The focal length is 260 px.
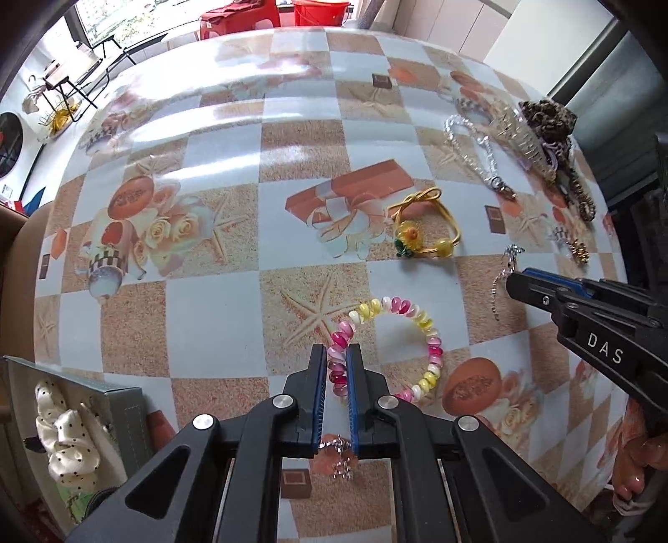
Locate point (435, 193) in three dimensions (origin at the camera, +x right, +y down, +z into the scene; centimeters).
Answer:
(7.3, -6.8, 17.2)

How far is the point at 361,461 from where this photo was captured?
5.15 inches

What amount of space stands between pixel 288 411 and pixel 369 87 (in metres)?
0.265

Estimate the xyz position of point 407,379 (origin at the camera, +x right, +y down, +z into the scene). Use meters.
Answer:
(0.043, 0.057, 0.145)

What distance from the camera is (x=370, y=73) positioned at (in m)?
0.197

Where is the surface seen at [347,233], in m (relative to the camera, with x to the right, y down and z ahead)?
(0.007, -0.033, 0.160)

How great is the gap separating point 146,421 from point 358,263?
0.178 meters

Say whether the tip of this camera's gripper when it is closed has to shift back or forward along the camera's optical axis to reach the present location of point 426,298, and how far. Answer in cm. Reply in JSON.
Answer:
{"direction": "forward", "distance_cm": 2.7}

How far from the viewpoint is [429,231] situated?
168mm

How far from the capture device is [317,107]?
18.2cm

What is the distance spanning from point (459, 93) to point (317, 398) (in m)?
0.324

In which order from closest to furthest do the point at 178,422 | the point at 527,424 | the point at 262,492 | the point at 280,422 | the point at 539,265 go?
the point at 262,492
the point at 280,422
the point at 178,422
the point at 527,424
the point at 539,265

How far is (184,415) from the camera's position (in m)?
0.125

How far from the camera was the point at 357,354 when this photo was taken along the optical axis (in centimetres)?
10.8

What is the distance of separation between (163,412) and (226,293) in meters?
0.092

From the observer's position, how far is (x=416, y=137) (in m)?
0.186

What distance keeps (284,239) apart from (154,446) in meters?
0.170

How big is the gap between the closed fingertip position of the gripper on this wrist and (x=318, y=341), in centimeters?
1.8

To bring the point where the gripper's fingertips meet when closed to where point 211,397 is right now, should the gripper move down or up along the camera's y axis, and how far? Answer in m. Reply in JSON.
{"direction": "down", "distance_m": 0.032}

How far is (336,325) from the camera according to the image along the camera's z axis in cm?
14.7

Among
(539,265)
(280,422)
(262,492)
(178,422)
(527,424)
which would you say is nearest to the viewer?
(262,492)

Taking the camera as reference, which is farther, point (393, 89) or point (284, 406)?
point (393, 89)

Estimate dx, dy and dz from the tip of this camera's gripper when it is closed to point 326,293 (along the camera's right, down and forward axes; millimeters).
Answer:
(-6, -30, 20)

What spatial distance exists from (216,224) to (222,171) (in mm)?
44

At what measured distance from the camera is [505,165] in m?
0.196

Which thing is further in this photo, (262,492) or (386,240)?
(386,240)

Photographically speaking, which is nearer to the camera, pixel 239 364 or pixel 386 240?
pixel 239 364
